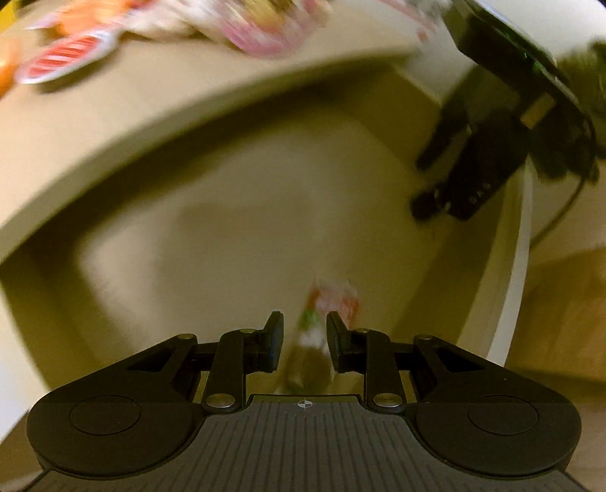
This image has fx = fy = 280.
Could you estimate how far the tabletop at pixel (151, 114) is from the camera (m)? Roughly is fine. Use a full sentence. Relative to the camera, the tabletop at pixel (151, 114) sits at a depth of 0.11 m.
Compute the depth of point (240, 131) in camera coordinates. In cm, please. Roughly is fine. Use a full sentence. In this image, the depth of point (240, 131) is roughly 27 cm.
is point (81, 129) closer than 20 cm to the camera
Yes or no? yes
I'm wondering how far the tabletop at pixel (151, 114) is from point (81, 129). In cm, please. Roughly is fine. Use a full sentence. The real-world distance between point (81, 129) and the tabletop at pixel (151, 114) is approximately 4 cm.
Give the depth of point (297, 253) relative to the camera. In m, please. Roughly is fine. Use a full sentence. The range from the camera to point (297, 253) is 0.23 m.
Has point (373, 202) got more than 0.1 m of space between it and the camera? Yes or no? yes
